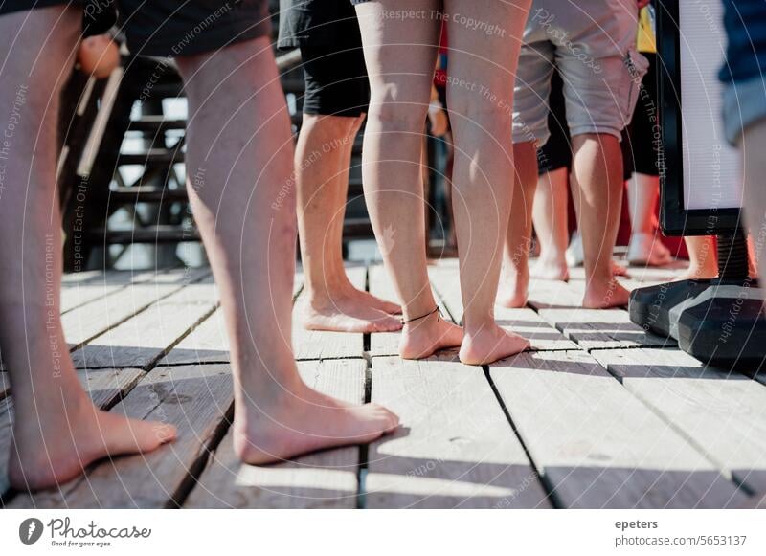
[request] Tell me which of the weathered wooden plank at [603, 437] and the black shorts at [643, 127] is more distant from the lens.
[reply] the black shorts
